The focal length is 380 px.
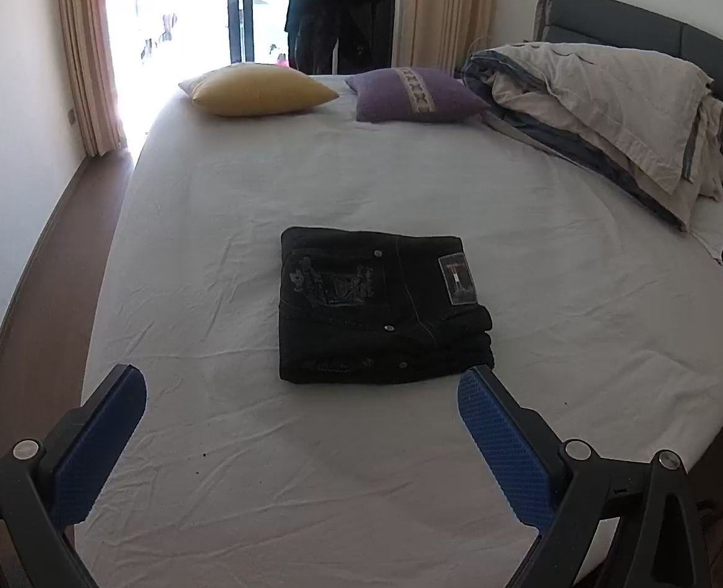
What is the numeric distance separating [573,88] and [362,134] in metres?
0.634

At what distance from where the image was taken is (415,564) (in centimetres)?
26.9

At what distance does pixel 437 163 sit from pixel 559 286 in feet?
1.339

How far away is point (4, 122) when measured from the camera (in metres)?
0.836

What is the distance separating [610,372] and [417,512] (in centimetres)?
33.1

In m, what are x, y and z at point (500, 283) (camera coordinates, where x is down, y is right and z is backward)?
(-0.012, 0.210, -0.548)

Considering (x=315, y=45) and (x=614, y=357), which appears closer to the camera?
(x=614, y=357)

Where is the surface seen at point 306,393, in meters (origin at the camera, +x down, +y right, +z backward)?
(0.102, -0.054, -0.378)

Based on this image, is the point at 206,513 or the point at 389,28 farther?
the point at 389,28

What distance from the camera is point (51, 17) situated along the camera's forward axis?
0.986m

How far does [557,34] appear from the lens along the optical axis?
5.455ft

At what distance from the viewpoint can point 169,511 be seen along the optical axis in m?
0.268

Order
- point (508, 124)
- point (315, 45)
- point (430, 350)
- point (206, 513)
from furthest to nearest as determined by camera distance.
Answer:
point (315, 45)
point (508, 124)
point (430, 350)
point (206, 513)

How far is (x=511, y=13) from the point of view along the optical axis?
1987 millimetres

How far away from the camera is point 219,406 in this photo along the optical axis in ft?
1.144

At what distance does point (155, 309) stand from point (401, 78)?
38.42 inches

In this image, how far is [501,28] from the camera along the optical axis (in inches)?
84.46

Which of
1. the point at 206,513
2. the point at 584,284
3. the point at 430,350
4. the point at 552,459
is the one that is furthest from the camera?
the point at 584,284

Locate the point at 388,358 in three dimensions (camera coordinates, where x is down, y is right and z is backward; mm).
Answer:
(66, 29, -391)

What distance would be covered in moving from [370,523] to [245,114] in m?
0.927

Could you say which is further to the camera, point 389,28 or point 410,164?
point 389,28

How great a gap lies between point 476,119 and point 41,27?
6.328 feet

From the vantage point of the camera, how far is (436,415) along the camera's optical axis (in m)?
0.375
